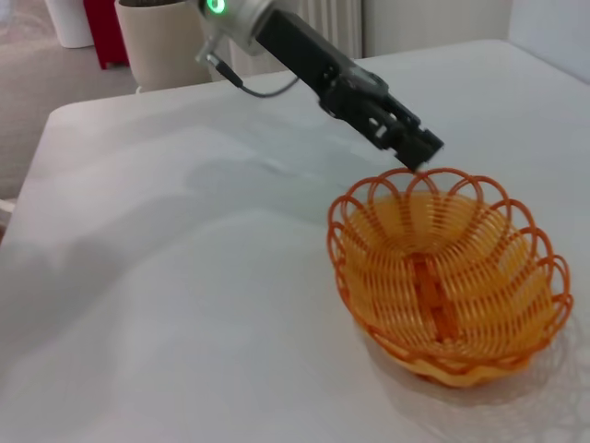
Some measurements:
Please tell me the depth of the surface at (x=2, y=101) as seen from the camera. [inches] 79.0
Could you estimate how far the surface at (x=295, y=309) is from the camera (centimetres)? 34.3
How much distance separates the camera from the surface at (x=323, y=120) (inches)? 22.5
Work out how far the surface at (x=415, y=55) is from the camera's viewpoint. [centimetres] 70.9
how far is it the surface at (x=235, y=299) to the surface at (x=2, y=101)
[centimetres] 200.0
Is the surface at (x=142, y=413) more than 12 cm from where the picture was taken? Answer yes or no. Yes
